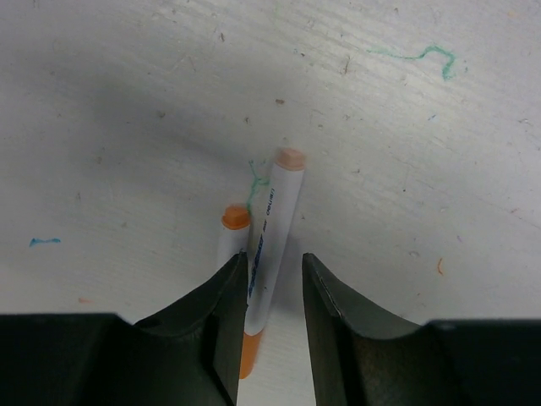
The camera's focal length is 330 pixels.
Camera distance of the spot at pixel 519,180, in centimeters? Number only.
14.5
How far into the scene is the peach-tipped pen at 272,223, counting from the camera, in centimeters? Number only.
15.3
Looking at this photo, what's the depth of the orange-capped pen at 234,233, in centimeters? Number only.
15.4
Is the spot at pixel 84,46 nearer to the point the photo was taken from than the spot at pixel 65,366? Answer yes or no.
No
